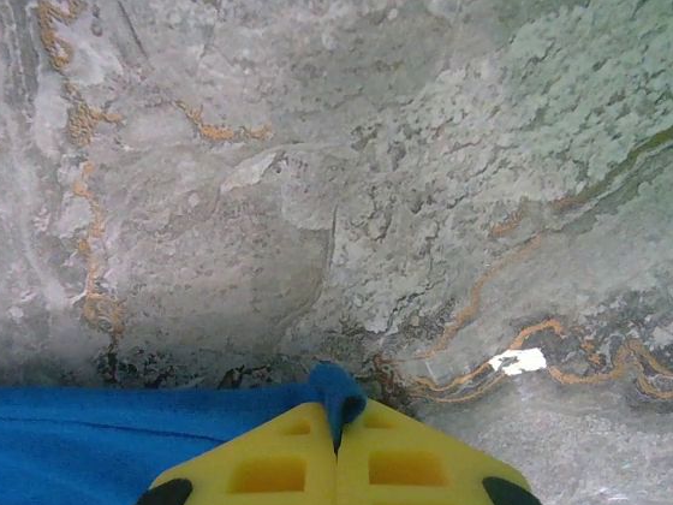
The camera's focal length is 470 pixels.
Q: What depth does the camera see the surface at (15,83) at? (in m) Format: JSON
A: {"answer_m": 0.098}
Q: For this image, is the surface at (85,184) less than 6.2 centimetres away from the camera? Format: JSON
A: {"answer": false}
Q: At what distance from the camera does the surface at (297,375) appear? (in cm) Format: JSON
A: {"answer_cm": 11.8}
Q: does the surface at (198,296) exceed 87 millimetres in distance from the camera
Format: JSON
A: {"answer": true}
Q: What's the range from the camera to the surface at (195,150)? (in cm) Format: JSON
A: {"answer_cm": 10.1}
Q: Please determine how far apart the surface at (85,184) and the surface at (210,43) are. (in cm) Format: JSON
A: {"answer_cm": 4.2}
